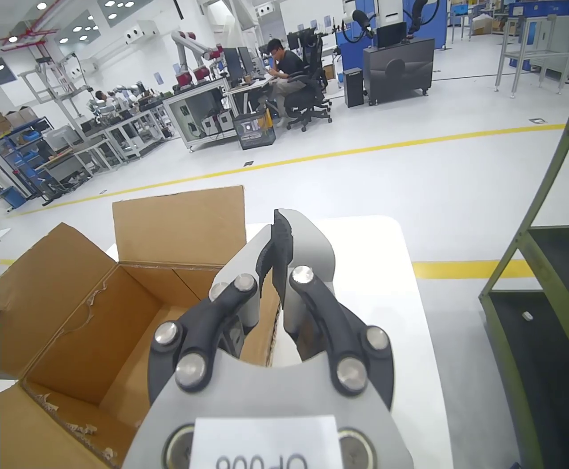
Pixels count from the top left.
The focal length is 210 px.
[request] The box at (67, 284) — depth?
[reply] about 35.2 centimeters
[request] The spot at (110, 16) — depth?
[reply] about 468.4 centimeters
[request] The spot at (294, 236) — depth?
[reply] about 10.4 centimeters
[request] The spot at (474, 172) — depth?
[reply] about 142.3 centimeters
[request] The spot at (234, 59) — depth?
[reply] about 271.3 centimeters
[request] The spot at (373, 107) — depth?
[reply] about 296.7 centimeters
